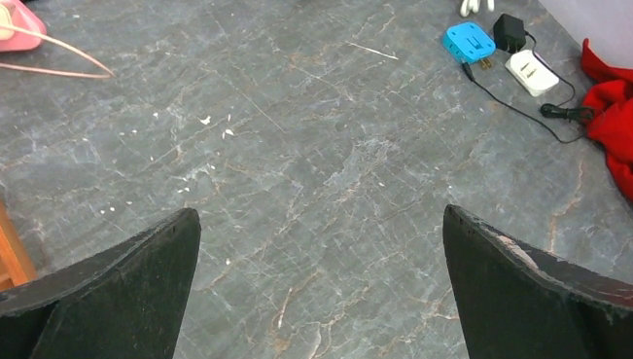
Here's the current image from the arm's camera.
Q1. Tell me the distance from the viewpoint to point (228,167). (in meters) A rough figure will do. Leave out the unit.
A1. 0.39

Q2. Tell me how far into the scene point (111,163) sits, measured from the camera. (in meters) A rough figure will do. Leave out the unit.
A2. 0.36

Q3. Point (70,301) or point (304,268), farther from camera?
A3. point (304,268)

